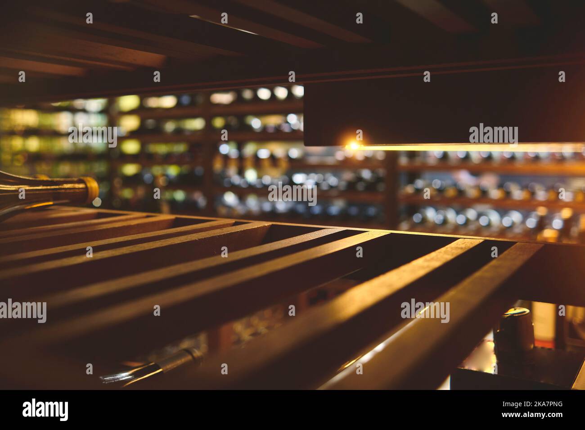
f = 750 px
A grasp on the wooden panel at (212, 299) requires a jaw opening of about 3.2 cm.
